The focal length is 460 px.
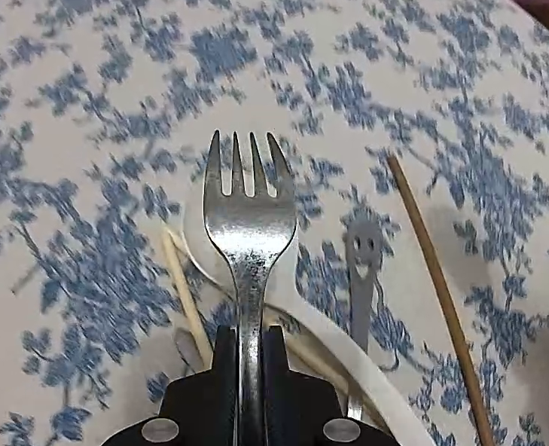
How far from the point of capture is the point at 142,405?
7.03 inches

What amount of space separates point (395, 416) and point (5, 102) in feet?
1.01

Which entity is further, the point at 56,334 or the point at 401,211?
the point at 401,211

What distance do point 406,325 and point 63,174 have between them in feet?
0.66

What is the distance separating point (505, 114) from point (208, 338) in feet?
0.89

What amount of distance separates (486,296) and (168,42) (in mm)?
280

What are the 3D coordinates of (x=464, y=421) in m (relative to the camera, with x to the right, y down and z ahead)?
(0.087, 0.089, 0.184)

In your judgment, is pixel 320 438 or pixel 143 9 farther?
pixel 143 9

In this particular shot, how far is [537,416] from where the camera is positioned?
0.607ft

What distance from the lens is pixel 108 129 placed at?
0.27m

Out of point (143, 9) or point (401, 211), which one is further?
point (143, 9)

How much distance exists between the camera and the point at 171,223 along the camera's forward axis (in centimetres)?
23.3

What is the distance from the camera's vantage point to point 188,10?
360mm

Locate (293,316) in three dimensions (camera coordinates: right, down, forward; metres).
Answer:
(0.008, 0.040, 0.194)

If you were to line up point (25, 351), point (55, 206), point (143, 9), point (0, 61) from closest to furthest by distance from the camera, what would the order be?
point (25, 351) < point (55, 206) < point (0, 61) < point (143, 9)

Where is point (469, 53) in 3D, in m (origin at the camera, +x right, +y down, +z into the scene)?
(0.171, -0.147, 0.359)

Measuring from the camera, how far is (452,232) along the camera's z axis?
245 millimetres

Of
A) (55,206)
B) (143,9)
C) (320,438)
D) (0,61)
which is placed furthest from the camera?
(143,9)

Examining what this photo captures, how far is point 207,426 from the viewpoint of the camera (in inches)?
3.28

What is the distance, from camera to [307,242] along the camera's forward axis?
9.20 inches

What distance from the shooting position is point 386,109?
0.30 metres

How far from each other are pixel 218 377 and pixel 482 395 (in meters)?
0.15

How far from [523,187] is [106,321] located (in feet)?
0.85
